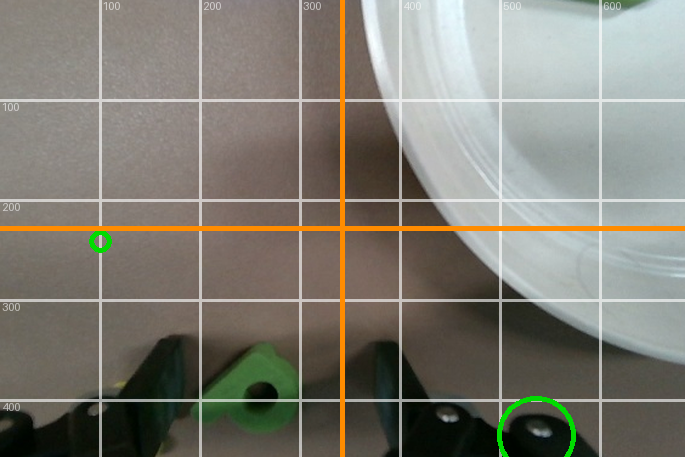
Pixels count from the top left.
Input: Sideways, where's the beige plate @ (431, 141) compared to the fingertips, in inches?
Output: 1.6 inches to the right
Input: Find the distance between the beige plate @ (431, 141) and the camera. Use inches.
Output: 4.5 inches
